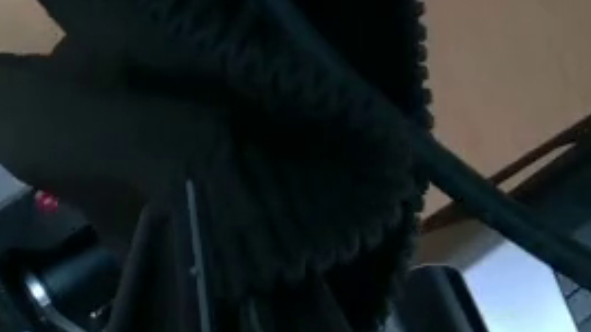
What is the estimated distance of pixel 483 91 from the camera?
152.6 centimetres

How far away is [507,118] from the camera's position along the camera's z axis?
1.563m

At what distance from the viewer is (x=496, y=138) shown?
1.557 metres

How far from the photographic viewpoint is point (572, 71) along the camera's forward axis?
1.631 metres

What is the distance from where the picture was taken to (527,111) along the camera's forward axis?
1.588 metres

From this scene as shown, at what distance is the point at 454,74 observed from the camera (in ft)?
4.881

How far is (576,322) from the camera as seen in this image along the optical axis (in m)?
0.421

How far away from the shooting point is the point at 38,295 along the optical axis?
36.69 inches

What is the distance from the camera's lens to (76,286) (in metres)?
0.950
